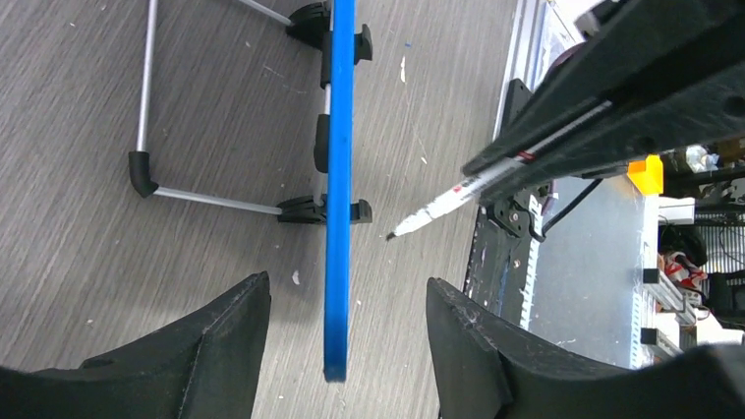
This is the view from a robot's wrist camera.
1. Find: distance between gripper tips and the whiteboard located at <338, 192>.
About 5.1 cm
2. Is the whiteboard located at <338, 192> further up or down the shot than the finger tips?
Up
